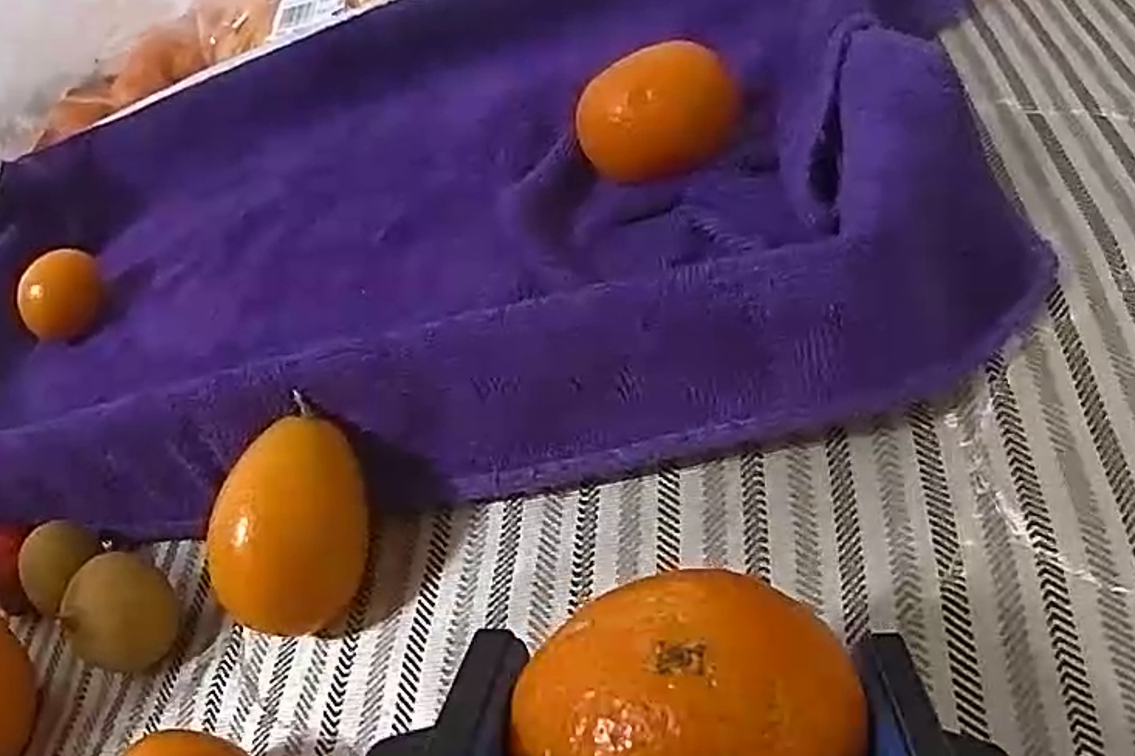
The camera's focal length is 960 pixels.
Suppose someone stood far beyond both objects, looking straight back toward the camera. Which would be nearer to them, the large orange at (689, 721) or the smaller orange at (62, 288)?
The smaller orange.
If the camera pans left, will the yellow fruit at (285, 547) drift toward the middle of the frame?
Yes.
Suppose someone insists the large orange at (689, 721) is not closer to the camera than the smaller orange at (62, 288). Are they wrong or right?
Wrong.
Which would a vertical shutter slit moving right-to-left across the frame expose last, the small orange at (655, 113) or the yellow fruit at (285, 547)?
The yellow fruit.
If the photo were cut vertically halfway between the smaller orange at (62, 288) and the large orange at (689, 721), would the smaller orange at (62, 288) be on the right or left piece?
Left.
